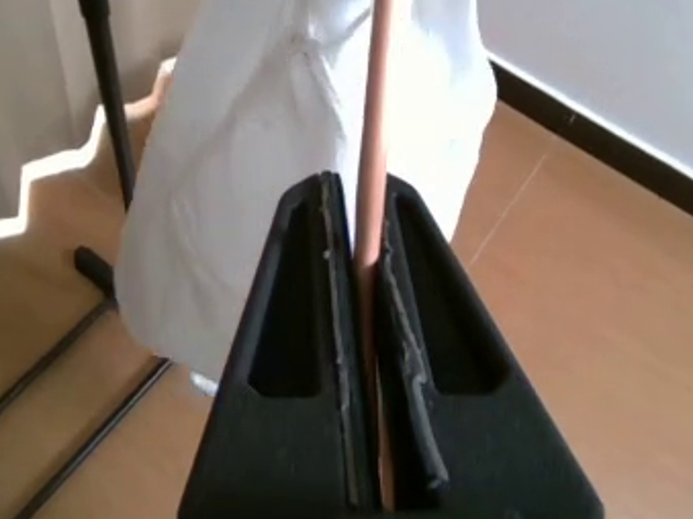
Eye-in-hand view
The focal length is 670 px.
I need to know which is nearer the camera, the point at (166, 27) or the point at (70, 458).
=> the point at (70, 458)
Find the depth of the point at (54, 158). (in cm) Roughly is fine.
=> 126 cm
Please tell me the depth of the point at (107, 215) as seen from the camera. (in cm) Roughly is fine.
=> 127 cm
Depth estimate for the point at (530, 39), please. (in cm) Roughly is fine.
=> 141 cm
How far apart are the point at (107, 215) and the point at (530, 39) in real space, point to point? (in cm) Roughly is fine.
=> 94 cm
Quick one: depth of the point at (565, 362)? (in cm) Roughly is fine.
=> 129 cm
